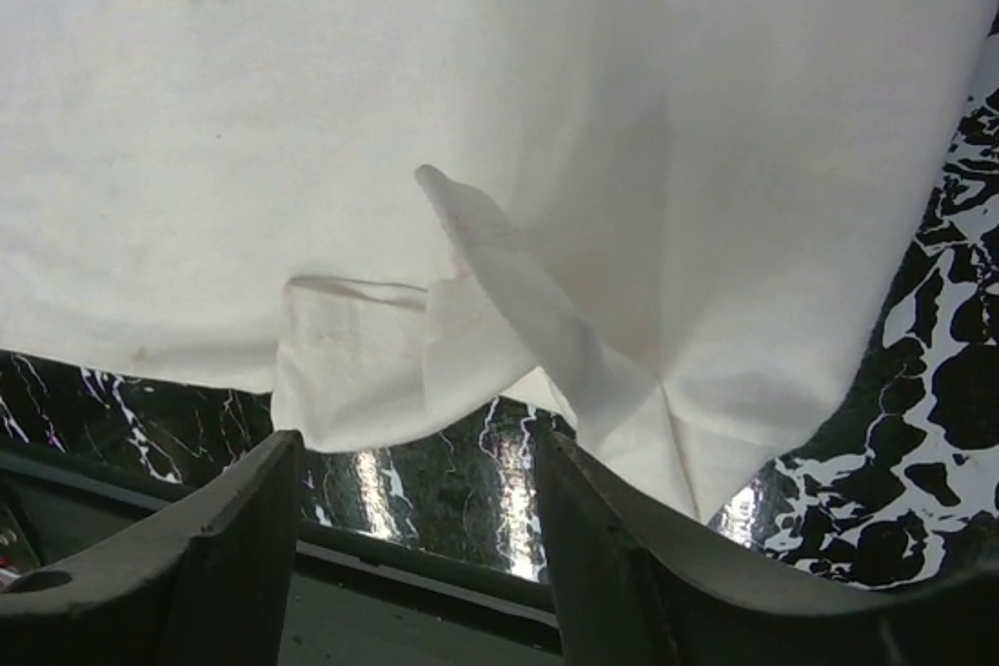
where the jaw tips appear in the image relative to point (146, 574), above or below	Above.
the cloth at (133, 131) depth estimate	27.0 centimeters.
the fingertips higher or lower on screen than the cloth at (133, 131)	Lower.
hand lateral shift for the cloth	Left by 10.9 centimeters.
